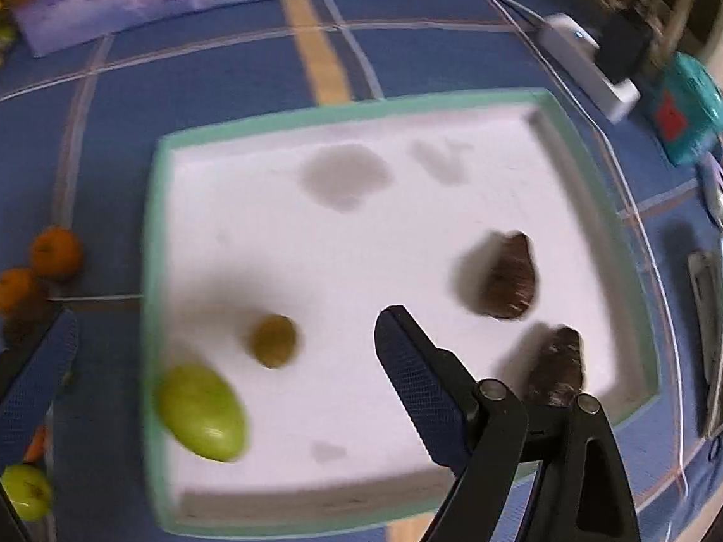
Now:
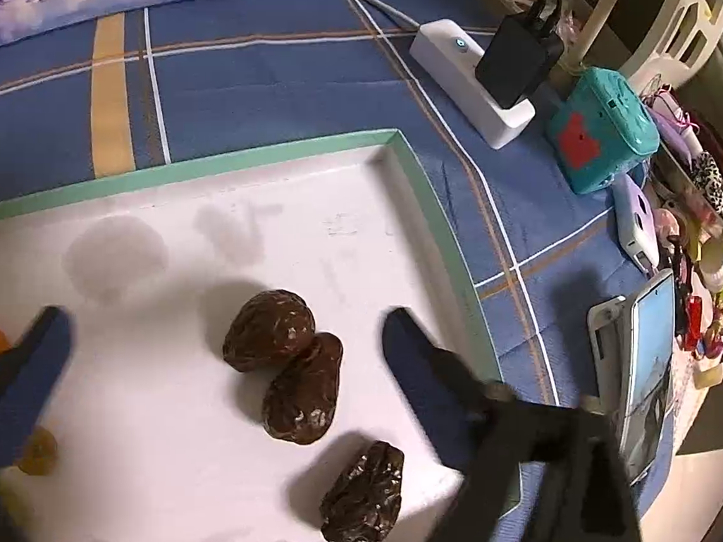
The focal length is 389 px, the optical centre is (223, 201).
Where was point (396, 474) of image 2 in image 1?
[577, 355]
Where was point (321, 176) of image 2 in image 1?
[495, 126]
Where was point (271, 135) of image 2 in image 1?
[455, 93]
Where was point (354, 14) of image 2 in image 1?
[493, 9]
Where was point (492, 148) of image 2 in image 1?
[608, 121]
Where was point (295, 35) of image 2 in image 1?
[454, 22]
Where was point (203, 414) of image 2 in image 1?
[431, 304]
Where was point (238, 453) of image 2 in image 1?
[459, 339]
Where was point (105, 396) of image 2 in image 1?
[345, 291]
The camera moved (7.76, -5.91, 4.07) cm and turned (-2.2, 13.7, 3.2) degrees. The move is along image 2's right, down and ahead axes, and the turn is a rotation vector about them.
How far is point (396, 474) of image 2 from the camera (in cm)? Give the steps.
In image 1: (577, 355)
Lens distortion: too large to triangulate
Depth by eye ≈ 13.0 cm
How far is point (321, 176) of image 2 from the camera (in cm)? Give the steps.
In image 1: (495, 126)
Lens distortion: too large to triangulate
Depth by eye ≈ 22.6 cm
